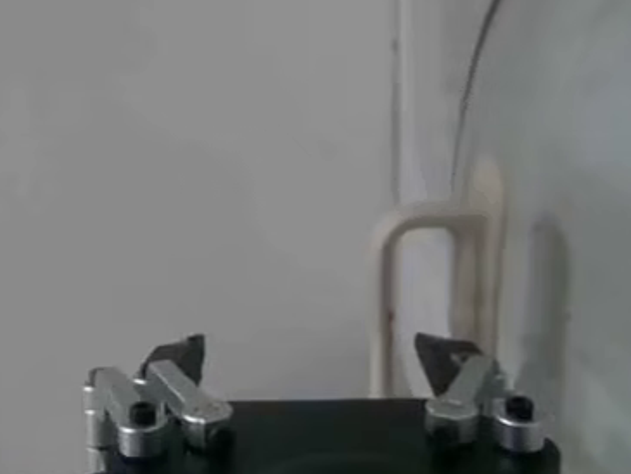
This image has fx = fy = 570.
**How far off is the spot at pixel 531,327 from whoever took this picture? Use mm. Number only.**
259

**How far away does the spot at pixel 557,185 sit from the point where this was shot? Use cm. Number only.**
22.7

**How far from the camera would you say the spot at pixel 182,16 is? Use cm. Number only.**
56.4

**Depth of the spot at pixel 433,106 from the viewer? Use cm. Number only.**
42.7

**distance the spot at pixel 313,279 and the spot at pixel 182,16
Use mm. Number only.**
310

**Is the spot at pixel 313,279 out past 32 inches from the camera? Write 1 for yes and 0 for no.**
0

